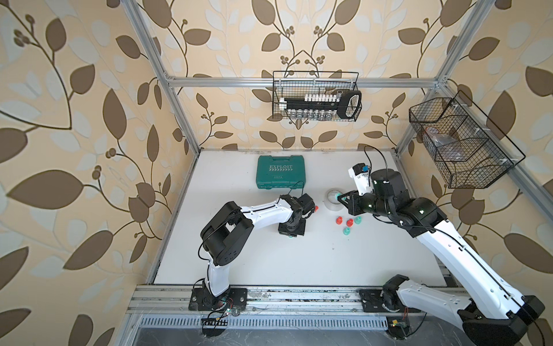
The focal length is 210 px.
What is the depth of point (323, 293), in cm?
77.3
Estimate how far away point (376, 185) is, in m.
0.530
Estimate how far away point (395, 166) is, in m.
1.153
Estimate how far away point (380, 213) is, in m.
0.559
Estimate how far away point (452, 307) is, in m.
0.486
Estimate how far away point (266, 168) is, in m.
1.089
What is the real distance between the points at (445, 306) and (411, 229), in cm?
22.0
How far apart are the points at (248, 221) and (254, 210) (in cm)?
5.3
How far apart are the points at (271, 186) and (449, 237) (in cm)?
72.2
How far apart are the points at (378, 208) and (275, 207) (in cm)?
27.7
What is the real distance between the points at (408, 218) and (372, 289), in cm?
46.7
